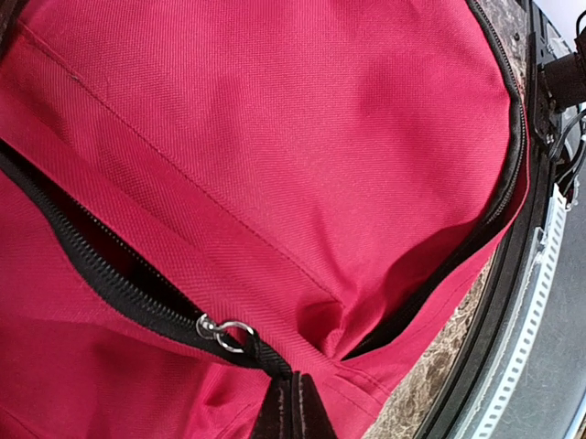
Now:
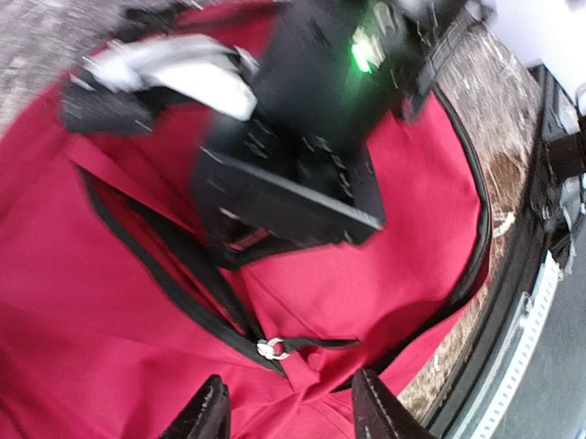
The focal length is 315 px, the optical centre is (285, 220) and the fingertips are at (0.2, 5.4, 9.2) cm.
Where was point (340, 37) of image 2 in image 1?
out of view
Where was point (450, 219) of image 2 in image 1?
[477, 115]
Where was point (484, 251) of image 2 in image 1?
[521, 155]
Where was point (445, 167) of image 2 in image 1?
[464, 49]
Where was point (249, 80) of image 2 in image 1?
out of view
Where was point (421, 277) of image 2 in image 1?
[445, 194]
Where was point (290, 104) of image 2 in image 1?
out of view
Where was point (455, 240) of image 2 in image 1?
[485, 142]
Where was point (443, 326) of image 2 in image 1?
[477, 258]
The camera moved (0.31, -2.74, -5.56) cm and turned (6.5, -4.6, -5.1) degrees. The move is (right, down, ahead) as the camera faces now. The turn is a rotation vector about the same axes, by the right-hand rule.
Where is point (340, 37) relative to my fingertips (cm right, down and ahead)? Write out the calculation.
Same point in image 1: out of view, so can't triangulate
Estimated depth ≈ 7.9 cm
Right of the camera ≈ 1.6 cm
Down from the camera ≈ -5.3 cm
Offset = (right, down, depth) − fingertips = (1.6, -5.3, 7.9) − (0.2, 5.4, 9.2) = (1.4, -10.7, -1.3) cm
Would the fingertips close on that exact spot? no
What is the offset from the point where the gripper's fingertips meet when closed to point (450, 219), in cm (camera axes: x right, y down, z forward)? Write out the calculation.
Same point in image 1: (477, 115)
Lens distortion: too large to triangulate
Estimated depth ≈ 18.0 cm
Right of the camera ≈ 10.5 cm
Down from the camera ≈ -0.1 cm
Offset = (right, down, depth) − fingertips = (10.5, -0.1, 18.0) − (0.2, 5.4, 9.2) = (10.3, -5.5, 8.8) cm
Would the fingertips close on that exact spot? no
